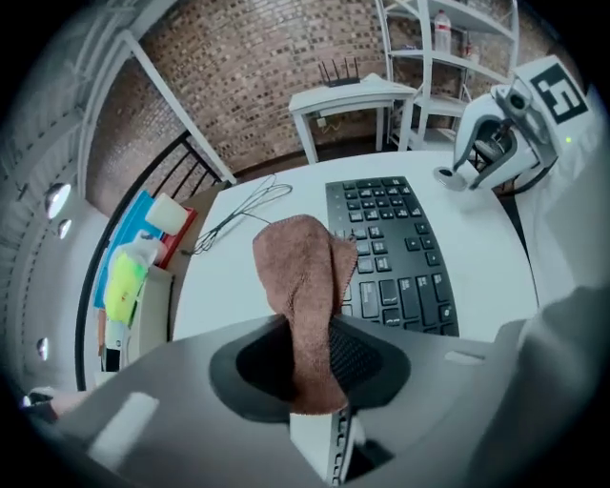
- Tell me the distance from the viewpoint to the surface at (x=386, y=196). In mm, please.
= 172
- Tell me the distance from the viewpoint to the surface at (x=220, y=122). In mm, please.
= 1230
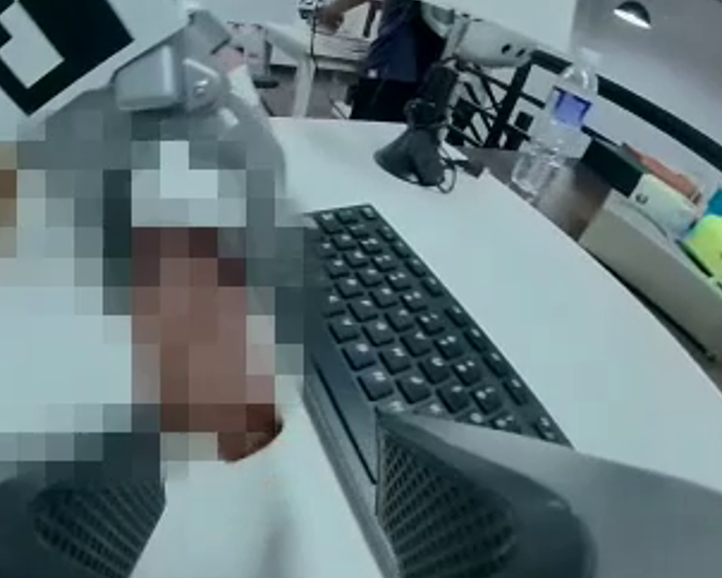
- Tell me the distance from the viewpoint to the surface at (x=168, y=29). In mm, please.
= 87
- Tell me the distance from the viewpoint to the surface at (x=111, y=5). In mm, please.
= 71
